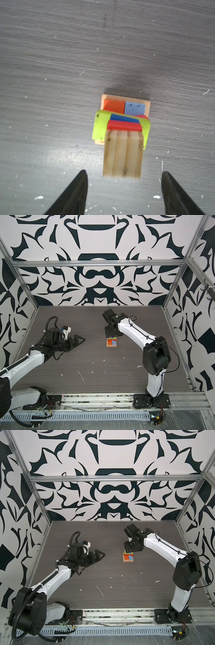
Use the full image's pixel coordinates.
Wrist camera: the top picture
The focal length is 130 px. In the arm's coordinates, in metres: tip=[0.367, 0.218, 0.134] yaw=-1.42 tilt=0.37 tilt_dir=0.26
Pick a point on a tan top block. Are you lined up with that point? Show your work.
Tan top block: at (122, 153)
Spot straight below the gripper: (125, 172)
Error right in the image ≈ -0.002 m
Error up in the image ≈ 0.013 m
Image right, in the arm's axes = (cos(yaw), sin(yaw)) = (cos(-1.42), sin(-1.42)) = (0.150, -0.989)
Image up, in the arm's axes = (-sin(yaw), cos(yaw)) = (0.989, 0.150)
Move = error right × image right + error up × image up = -0.002 × (0.150, -0.989) + 0.013 × (0.989, 0.150) = (0.013, 0.004) m
Target = tip + move = (0.367, 0.218) + (0.013, 0.004) = (0.380, 0.222) m
Length of the move = √(0.013² + 0.004²) = 0.014 m
Lined up (within 0.02 m)? 0.014 < 0.02, so yes
